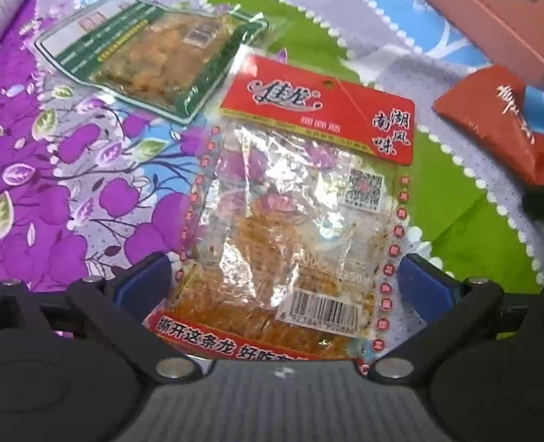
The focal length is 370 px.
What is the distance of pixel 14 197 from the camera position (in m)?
0.168

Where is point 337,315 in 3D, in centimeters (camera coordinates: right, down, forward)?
(2.5, 3.8, 14.3)

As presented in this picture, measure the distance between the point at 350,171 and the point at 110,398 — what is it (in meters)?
0.143

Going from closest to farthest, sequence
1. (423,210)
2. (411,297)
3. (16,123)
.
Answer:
(411,297)
(423,210)
(16,123)

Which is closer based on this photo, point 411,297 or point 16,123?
point 411,297

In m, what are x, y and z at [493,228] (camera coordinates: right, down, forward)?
(0.107, 0.007, 0.157)

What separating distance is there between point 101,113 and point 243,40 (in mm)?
96

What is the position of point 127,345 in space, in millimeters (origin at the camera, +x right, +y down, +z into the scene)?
(-30, 26, 70)

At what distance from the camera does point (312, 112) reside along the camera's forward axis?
18.3 cm

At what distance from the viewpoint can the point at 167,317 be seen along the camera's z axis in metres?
0.141

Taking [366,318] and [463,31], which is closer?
[366,318]

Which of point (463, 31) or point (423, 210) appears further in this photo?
point (463, 31)

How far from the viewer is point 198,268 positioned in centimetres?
15.0

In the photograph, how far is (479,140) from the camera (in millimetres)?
176

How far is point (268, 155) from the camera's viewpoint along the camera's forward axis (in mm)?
172

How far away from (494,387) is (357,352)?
0.091 m

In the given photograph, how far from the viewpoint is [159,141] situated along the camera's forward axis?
0.594 feet

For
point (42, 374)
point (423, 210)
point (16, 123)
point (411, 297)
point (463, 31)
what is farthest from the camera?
point (463, 31)

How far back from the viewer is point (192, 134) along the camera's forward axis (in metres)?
0.181

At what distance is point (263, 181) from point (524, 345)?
12.8cm

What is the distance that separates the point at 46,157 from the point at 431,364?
0.205 meters

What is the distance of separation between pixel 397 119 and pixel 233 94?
3.49 inches

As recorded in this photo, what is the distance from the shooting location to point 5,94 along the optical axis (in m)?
0.204
